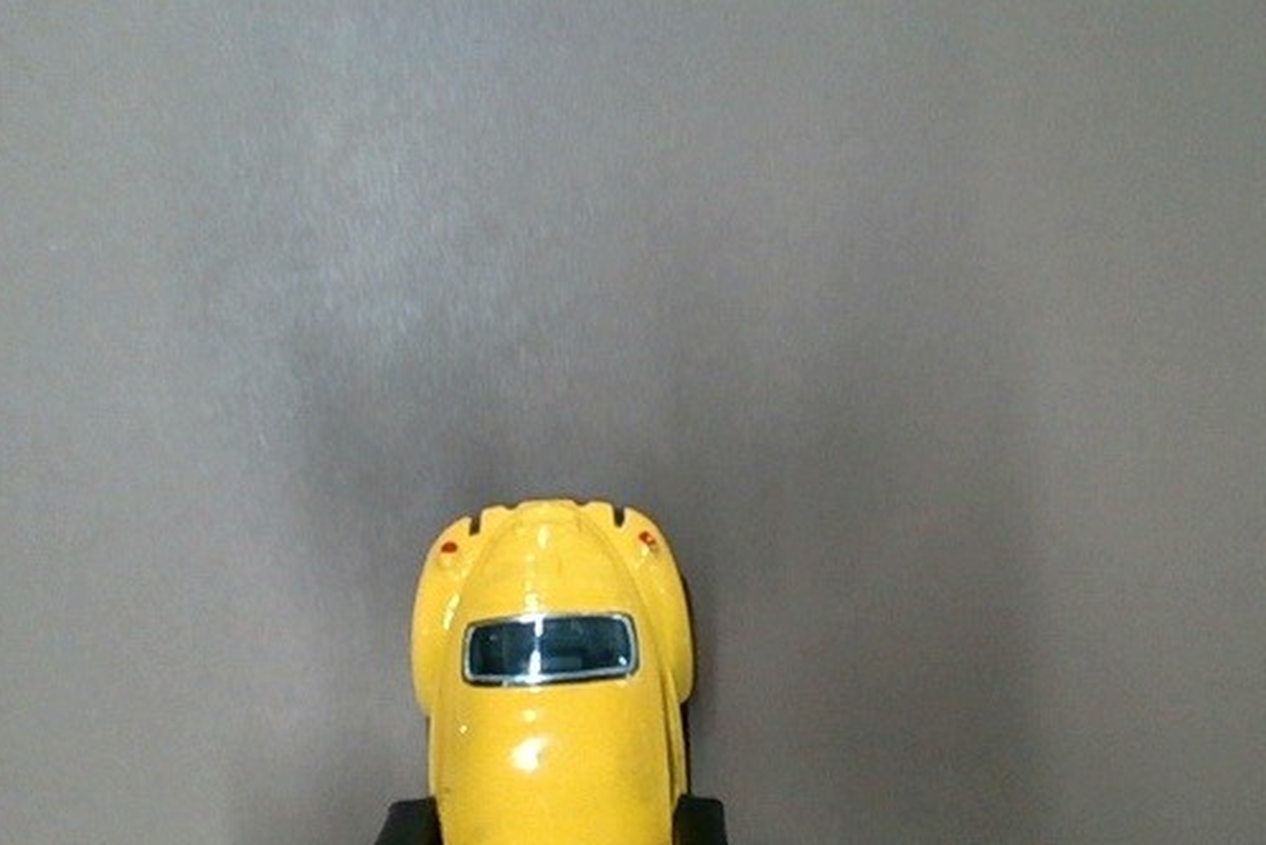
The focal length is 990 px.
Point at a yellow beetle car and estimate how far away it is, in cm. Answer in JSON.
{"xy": [551, 612], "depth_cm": 15.4}
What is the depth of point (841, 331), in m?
0.182
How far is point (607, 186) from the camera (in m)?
0.178
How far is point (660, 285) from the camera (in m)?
0.179
